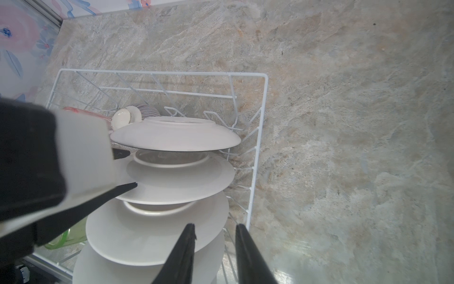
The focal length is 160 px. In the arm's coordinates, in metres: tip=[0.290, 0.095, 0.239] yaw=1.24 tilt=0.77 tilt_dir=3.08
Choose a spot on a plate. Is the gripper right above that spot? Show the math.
Plate: at (133, 239)
Spot straight below the gripper: (243, 201)
Gap right in the picture ~ -0.108 m
Gap up in the picture ~ -0.027 m
Picture right, in the arm's axes = (cos(yaw), sin(yaw)) = (cos(1.24), sin(1.24)) = (0.325, 0.946)
Picture up, in the arm's axes = (-sin(yaw), cos(yaw)) = (-0.946, 0.325)
Move = gap right * picture right + gap up * picture up = -0.108 * (0.325, 0.946) + (-0.027) * (-0.946, 0.325) = (-0.010, -0.111) m
New position = tip + move = (0.290, 0.095) + (-0.010, -0.111) = (0.280, -0.016) m
Distance to move = sqrt((-0.010)**2 + (-0.111)**2) = 0.111 m
Lined up (within 0.02 m)? 0.111 >= 0.02, so no
